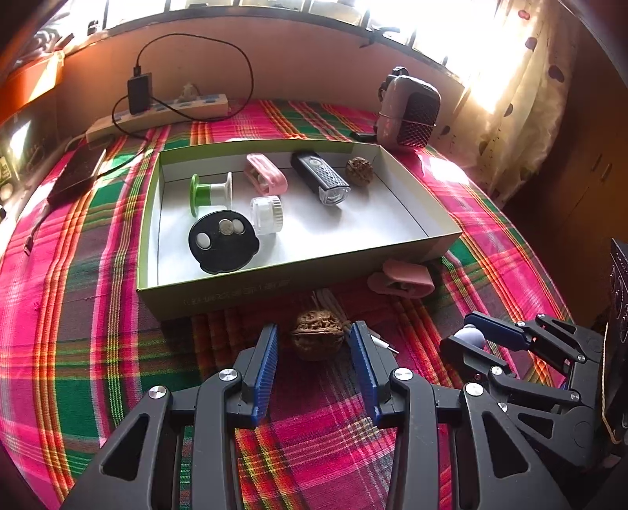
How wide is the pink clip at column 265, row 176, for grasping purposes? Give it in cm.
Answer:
roughly 2.6 centimeters
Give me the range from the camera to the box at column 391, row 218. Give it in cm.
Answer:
roughly 22.6 centimeters
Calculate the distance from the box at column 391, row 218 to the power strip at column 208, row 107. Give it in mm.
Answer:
roughly 326 millimeters
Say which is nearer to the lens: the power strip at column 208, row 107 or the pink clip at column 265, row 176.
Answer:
the pink clip
